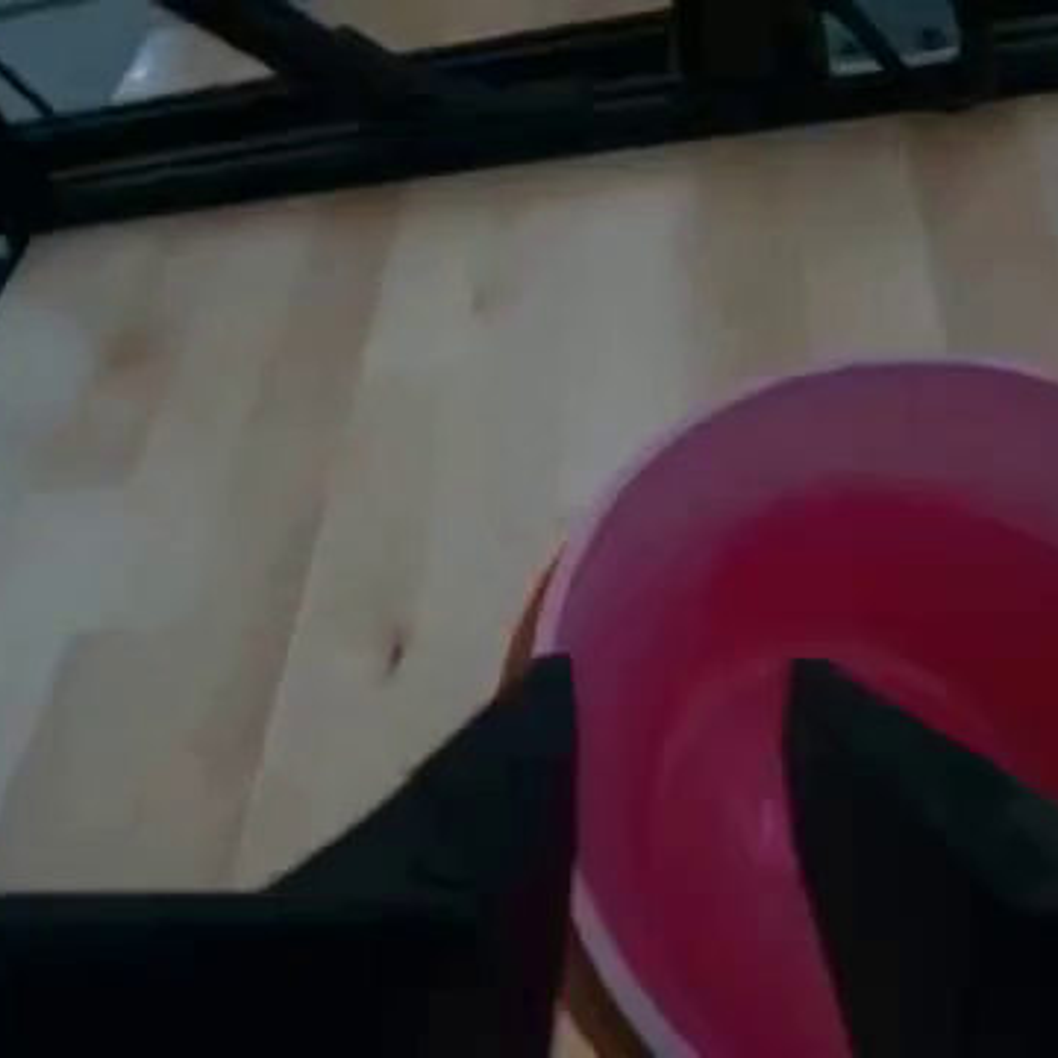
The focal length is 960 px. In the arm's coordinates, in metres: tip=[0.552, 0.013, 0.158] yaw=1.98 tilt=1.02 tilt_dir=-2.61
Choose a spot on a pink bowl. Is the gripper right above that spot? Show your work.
Pink bowl: pixel (933, 524)
Spot straight below the gripper: (733, 951)
Gap right in the picture ≈ 0.056 m
Gap up in the picture ≈ 0.081 m
Picture right, in the arm's axes = (cos(yaw), sin(yaw)) = (cos(1.98), sin(1.98)) = (-0.398, 0.917)
Picture up, in the arm's axes = (-sin(yaw), cos(yaw)) = (-0.917, -0.398)
Move = gap right × picture right + gap up × picture up = 0.056 × (-0.398, 0.917) + 0.081 × (-0.917, -0.398) = (-0.097, 0.019) m
New position = tip + move = (0.552, 0.013) + (-0.097, 0.019) = (0.455, 0.032) m
Length of the move = √((-0.097)² + 0.019²) = 0.099 m
Lined up (within 0.02 m)? 0.099 ≥ 0.02, so no
